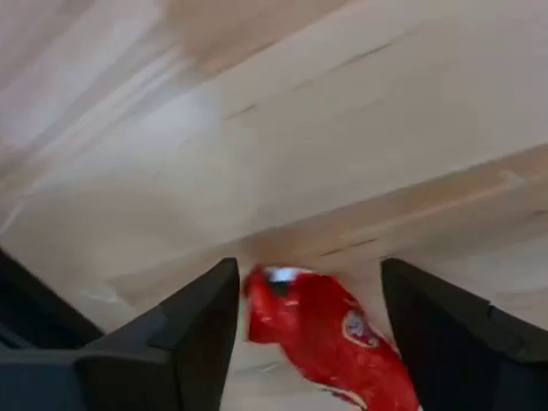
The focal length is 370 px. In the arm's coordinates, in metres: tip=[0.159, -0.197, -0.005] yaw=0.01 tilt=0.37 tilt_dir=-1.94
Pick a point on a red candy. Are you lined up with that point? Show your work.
Red candy: pixel (328, 336)
Spot straight below the gripper: (313, 273)
Offset right in the image: about 0.006 m
Offset up in the image: about -0.012 m
Image right, in the arm's axes = (cos(yaw), sin(yaw)) = (cos(0.01), sin(0.01)) = (1.000, 0.010)
Image up, in the arm's axes = (-sin(yaw), cos(yaw)) = (-0.010, 1.000)
Move = offset right * image right + offset up * image up = 0.006 * (1.000, 0.010) + (-0.012) * (-0.010, 1.000) = (0.006, -0.012) m
Target = tip + move = (0.159, -0.197) + (0.006, -0.012) = (0.165, -0.209) m
Length of the move = sqrt(0.006^2 + (-0.012)^2) = 0.013 m
Lined up (within 0.02 m)? 0.013 < 0.02, so yes
